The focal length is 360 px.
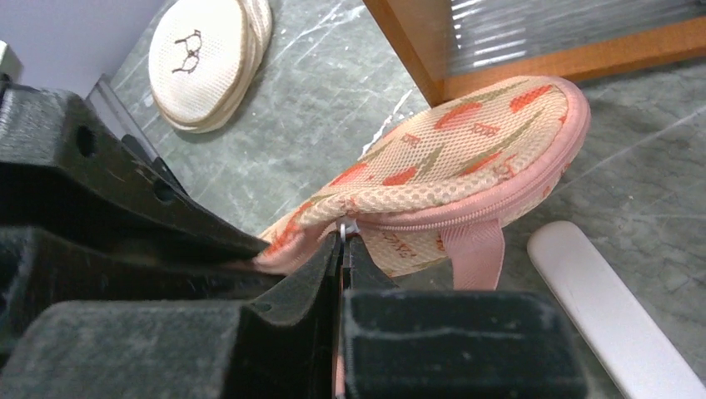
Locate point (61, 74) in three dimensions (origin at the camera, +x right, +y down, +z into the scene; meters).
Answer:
(-0.473, -0.196, 0.566)

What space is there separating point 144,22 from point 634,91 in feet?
2.23

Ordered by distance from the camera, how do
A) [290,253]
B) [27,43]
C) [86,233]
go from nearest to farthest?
1. [86,233]
2. [290,253]
3. [27,43]

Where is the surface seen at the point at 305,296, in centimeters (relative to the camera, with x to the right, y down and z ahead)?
(-1.2, 2.2, 8.1)

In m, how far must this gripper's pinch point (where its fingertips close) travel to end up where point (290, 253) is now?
0.02

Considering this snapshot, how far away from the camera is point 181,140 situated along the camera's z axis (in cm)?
43.9

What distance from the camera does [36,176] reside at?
0.260ft

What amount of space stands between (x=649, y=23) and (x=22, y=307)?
0.32m

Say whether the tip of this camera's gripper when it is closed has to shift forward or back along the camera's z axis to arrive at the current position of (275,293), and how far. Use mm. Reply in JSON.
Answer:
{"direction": "back", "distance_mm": 66}

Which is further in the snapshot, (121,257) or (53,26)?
(53,26)

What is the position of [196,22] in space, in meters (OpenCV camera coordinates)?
(-0.191, -0.206, 0.418)

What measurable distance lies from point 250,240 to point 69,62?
62.8 cm

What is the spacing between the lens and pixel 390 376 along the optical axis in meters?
0.03

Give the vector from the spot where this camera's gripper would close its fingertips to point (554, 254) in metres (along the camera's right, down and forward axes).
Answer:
(0.104, 0.010, 0.033)

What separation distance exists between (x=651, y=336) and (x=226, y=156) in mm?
373

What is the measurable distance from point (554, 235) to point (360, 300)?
0.595ft

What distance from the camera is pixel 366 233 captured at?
0.14 metres

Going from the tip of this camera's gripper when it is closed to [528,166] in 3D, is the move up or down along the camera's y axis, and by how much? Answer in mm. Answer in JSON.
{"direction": "up", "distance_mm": 30}

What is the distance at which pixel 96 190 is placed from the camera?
0.295 feet

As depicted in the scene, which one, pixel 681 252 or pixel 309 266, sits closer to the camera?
pixel 309 266

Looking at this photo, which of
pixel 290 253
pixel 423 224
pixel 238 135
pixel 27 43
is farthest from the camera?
pixel 27 43

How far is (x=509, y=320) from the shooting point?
32 mm

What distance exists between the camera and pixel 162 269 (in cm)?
11.2

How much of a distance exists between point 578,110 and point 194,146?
0.39 m

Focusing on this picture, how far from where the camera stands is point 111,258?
0.309ft

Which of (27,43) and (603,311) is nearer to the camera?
(603,311)

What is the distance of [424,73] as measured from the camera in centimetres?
22.0
